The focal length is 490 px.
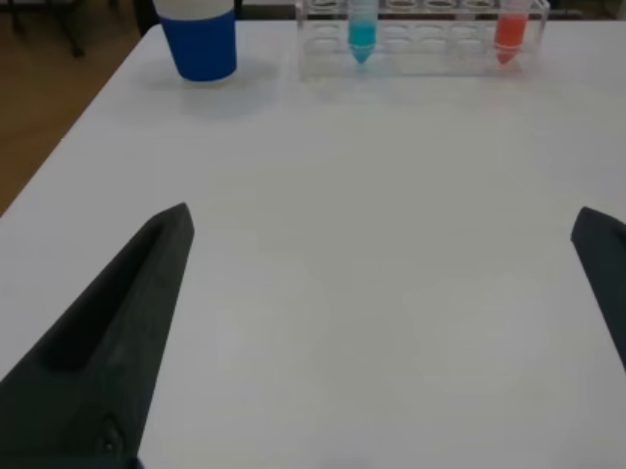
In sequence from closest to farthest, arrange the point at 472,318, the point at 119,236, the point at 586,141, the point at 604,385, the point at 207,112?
1. the point at 604,385
2. the point at 472,318
3. the point at 119,236
4. the point at 586,141
5. the point at 207,112

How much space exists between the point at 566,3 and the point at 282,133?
3.057 meters

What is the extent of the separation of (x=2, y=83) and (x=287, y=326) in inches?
95.19

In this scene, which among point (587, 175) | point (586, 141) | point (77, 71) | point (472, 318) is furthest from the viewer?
point (77, 71)

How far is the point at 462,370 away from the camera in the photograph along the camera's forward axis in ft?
0.827

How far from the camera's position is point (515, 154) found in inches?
15.48

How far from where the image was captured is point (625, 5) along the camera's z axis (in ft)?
5.431

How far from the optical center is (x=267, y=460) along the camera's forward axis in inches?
8.82

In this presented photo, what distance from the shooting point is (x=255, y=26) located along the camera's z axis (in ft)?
1.987

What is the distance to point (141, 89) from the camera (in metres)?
0.497

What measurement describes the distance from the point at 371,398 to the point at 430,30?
473 millimetres

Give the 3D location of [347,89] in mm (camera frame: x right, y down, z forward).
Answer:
(35, -143, 483)

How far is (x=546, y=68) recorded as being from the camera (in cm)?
50.7

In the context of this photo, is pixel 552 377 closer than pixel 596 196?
Yes

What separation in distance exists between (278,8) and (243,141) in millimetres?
1771

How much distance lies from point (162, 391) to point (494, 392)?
0.556 feet

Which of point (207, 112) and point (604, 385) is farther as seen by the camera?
point (207, 112)

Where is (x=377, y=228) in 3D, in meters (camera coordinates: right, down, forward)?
(0.045, -0.004, 0.335)

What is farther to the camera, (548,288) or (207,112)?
(207,112)

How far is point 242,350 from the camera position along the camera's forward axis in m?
0.269

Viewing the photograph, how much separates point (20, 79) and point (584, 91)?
2.378m

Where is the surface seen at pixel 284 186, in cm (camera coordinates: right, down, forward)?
(-2.1, -3.7, 37.4)

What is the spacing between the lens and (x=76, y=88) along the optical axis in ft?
6.959
